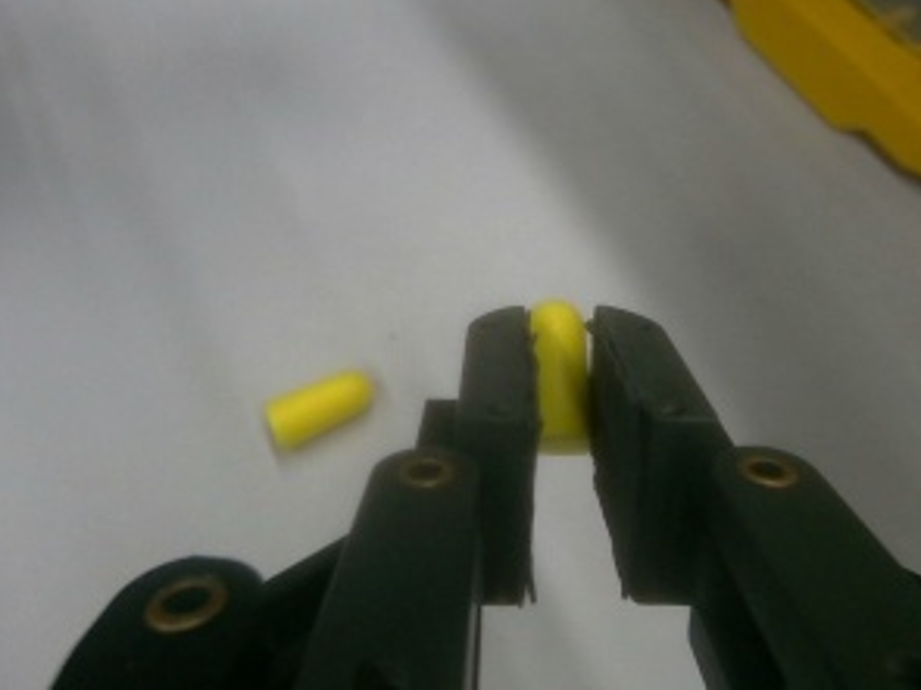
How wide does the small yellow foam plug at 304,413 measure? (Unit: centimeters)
~1.2 centimeters.
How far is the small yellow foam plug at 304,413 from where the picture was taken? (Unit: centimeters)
~15.4 centimeters.
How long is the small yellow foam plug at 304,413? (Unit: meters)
~0.024 meters.
